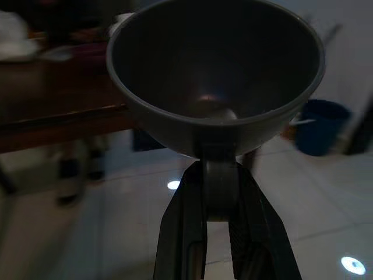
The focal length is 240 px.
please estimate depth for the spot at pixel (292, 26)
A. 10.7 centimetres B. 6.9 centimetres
A
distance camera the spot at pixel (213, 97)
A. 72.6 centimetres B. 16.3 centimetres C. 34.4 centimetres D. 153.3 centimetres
B
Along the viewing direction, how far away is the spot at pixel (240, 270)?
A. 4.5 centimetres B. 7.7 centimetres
B
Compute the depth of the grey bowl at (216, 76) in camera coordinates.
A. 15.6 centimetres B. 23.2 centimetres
A
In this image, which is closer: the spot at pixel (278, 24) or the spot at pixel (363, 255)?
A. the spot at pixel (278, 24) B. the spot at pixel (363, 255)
A
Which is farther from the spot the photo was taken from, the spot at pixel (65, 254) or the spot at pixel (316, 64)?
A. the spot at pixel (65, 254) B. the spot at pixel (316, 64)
A
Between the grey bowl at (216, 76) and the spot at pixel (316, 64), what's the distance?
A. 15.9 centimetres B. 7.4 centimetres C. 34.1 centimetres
B
